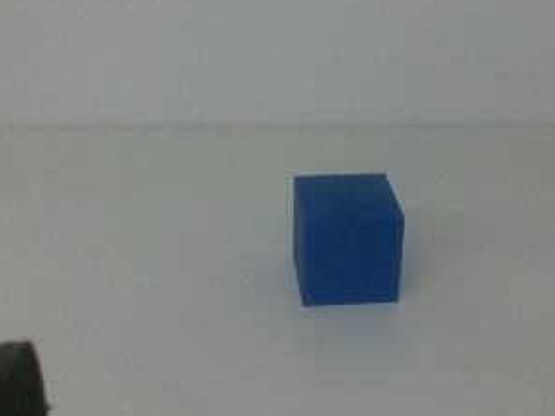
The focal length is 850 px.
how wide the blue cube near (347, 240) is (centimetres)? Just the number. 5.4
